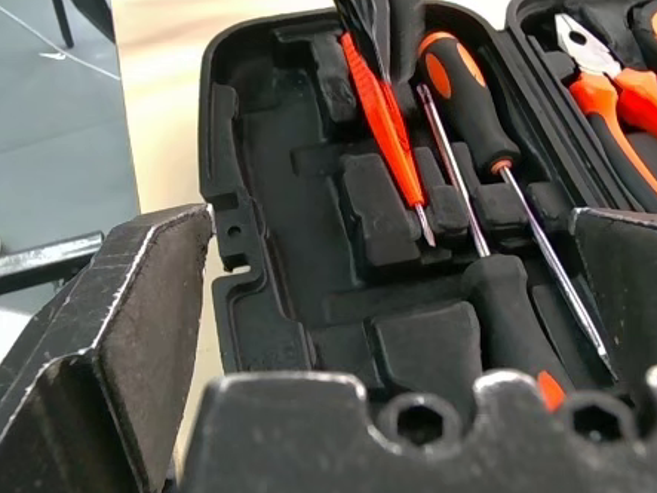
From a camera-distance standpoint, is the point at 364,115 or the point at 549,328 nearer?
the point at 549,328

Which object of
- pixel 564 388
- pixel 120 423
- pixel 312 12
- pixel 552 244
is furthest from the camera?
pixel 312 12

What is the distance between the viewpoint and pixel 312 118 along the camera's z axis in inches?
10.65

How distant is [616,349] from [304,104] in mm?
210

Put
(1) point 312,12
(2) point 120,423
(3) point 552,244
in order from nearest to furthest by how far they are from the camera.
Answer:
(2) point 120,423, (3) point 552,244, (1) point 312,12

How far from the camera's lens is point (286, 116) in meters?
0.270

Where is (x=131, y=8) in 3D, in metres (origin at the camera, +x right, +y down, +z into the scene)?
(-0.110, -0.134, 0.327)

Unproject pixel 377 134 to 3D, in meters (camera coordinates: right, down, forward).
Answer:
(0.021, -0.047, 0.241)

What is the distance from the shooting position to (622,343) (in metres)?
0.086

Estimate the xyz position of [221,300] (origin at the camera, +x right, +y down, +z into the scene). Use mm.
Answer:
(-34, 17, 196)

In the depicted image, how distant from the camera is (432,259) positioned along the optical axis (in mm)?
222

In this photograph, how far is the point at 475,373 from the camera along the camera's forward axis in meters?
0.189

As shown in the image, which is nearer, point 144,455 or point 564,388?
point 144,455

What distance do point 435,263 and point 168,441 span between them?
160mm

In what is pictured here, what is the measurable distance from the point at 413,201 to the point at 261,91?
0.098 metres

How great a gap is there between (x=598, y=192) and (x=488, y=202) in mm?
45

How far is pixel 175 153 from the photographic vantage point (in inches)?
10.44

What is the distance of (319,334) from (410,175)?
7.3cm

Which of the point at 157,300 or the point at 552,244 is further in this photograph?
the point at 552,244

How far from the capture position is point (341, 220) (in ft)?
0.788

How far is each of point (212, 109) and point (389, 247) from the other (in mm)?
97

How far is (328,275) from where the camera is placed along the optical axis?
0.229 m

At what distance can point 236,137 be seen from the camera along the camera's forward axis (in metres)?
0.245
